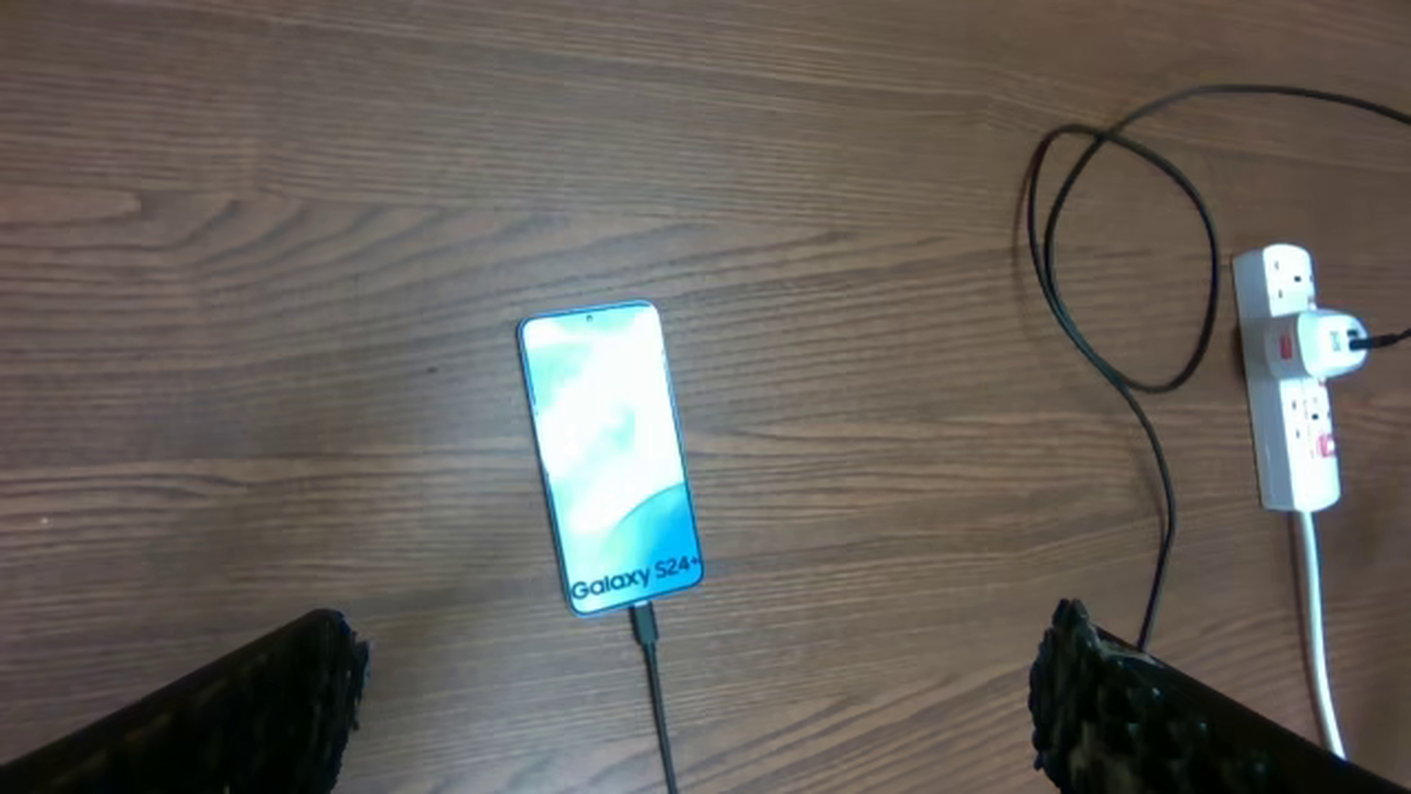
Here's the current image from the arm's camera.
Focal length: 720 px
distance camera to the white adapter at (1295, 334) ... 51.9cm.
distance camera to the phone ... 37.9cm.
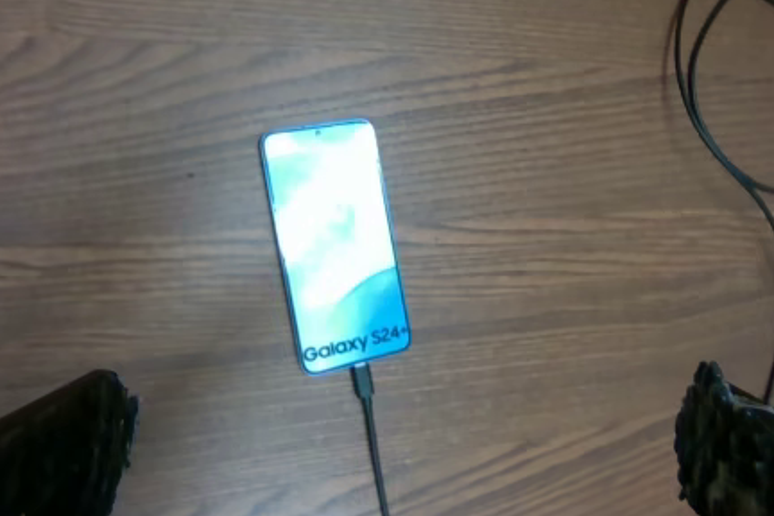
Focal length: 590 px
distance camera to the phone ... 38.0cm.
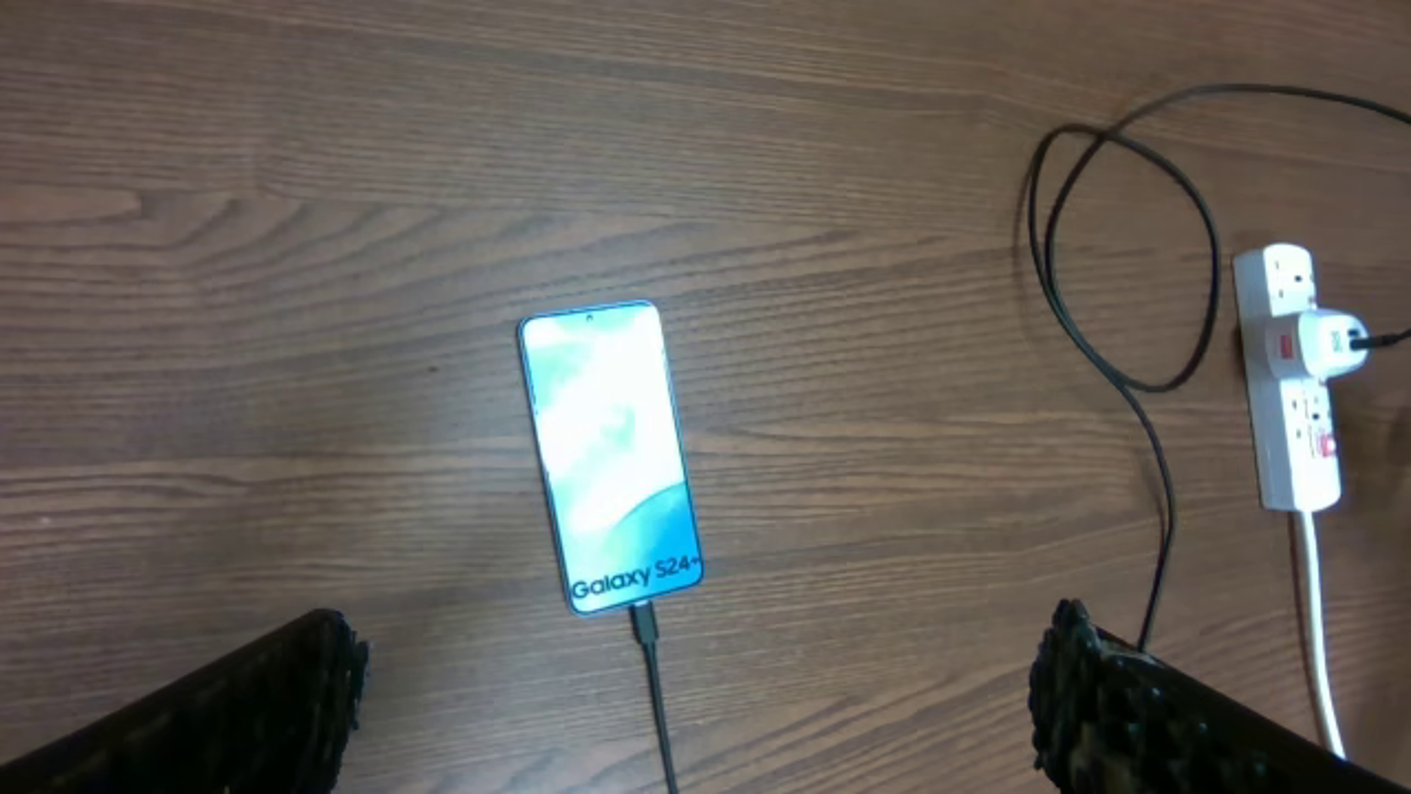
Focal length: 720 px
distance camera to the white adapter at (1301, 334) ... 51.7cm.
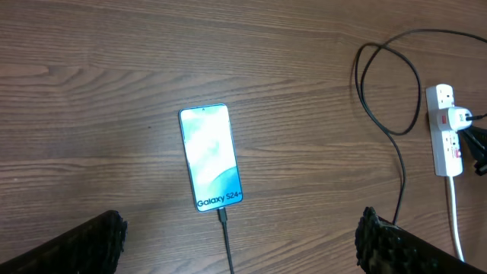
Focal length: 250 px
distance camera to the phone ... 38.0cm.
